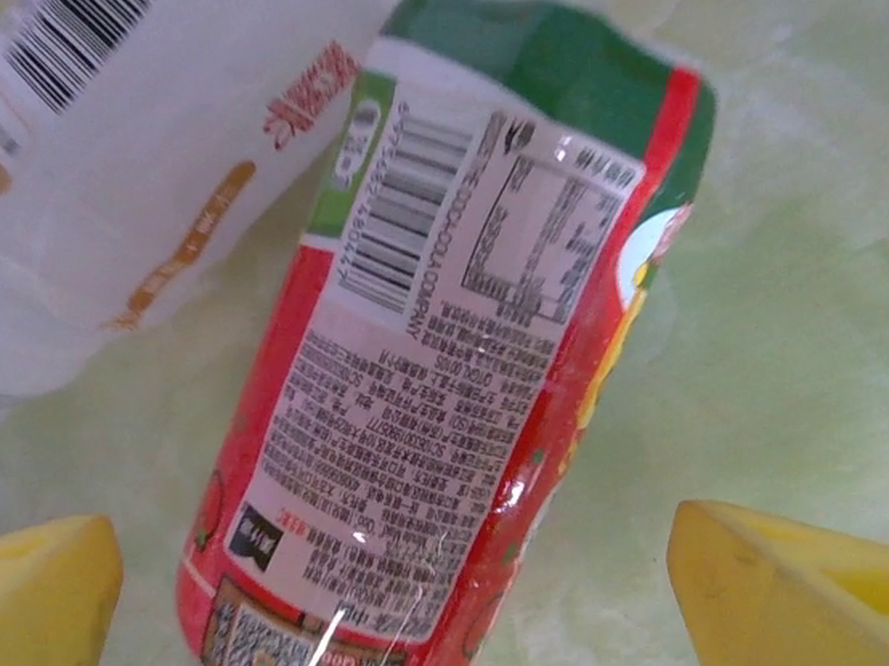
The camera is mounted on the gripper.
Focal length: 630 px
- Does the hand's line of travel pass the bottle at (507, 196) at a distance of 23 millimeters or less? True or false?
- False.
